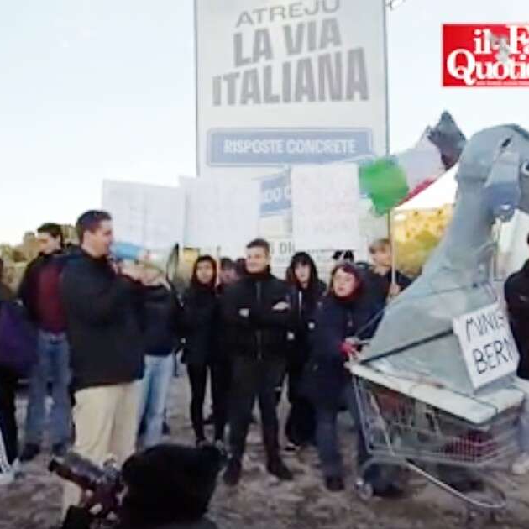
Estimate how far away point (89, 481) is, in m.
2.54
